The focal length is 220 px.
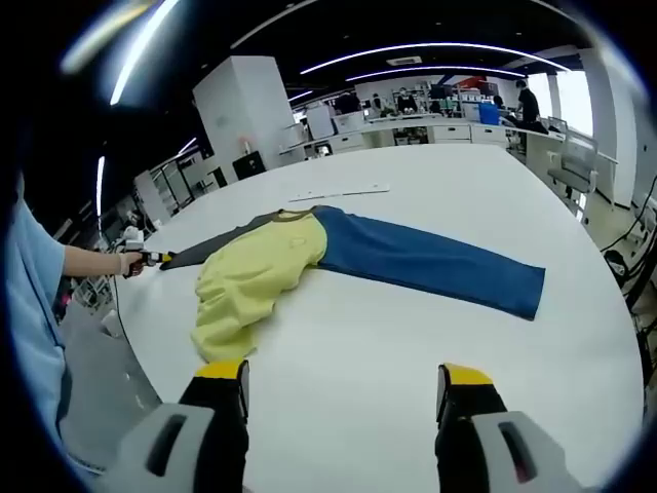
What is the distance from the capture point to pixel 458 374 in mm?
84

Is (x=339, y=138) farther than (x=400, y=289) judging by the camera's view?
Yes

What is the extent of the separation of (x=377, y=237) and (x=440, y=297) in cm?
14.4

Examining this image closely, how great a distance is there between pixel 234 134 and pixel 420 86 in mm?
5052

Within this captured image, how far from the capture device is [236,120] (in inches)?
88.62

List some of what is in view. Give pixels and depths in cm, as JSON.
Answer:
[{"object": "table", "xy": [411, 349], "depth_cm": 18.1}]

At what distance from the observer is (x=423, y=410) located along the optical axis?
5.24 inches

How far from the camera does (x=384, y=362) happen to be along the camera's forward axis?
0.590ft

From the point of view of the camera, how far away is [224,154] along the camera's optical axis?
2607mm

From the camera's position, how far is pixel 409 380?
6.23 inches

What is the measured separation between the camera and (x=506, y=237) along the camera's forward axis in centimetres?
25.1

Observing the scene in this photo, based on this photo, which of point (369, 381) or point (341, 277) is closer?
point (369, 381)

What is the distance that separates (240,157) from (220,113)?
0.812 m

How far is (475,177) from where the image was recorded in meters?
0.440

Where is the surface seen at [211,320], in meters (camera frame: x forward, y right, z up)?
(0.258, -0.178, -0.083)

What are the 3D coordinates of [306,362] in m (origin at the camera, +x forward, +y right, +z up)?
(0.200, -0.033, -0.101)

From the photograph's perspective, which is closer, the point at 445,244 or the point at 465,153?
the point at 445,244

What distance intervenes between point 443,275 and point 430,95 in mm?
6088
